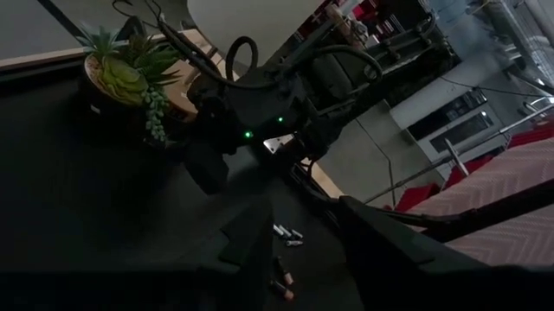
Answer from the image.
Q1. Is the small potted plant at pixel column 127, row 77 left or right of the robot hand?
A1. left

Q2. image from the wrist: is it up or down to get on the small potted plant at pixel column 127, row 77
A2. up

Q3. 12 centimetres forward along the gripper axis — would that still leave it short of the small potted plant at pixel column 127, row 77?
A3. yes

